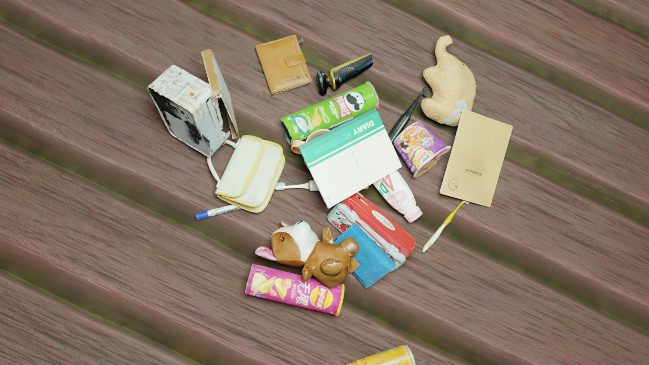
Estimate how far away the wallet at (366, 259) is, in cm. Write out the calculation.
Edge pixels: (342, 233), (382, 277)
Actual size across the line of sight ≈ 13.4 cm
Size in the image = √((382 - 342)² + (277 - 233)²) = 59 px
Focal length ≈ 470 px
Depth = focal length × actual size / size in the image = 470 × 13.4 / 59 = 106.7 cm
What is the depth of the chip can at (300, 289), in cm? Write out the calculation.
Edge pixels: (247, 278), (342, 301)
Actual size across the line of sight ≈ 21.6 cm
Size in the image = √((342 - 247)² + (301 - 278)²) = 98 px
Depth = focal length × actual size / size in the image = 470 × 21.6 / 98 = 103.6 cm
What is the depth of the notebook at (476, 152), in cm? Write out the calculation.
Edge pixels: (487, 117), (464, 200)
Actual size across the line of sight ≈ 20.8 cm
Size in the image = √((487 - 464)² + (200 - 117)²) = 86 px
Depth = focal length × actual size / size in the image = 470 × 20.8 / 86 = 113.7 cm
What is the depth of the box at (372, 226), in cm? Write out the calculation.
Edge pixels: (337, 203), (406, 258)
Actual size across the line of sight ≈ 20.3 cm
Size in the image = √((406 - 337)² + (258 - 203)²) = 88 px
Depth = focal length × actual size / size in the image = 470 × 20.3 / 88 = 108.4 cm
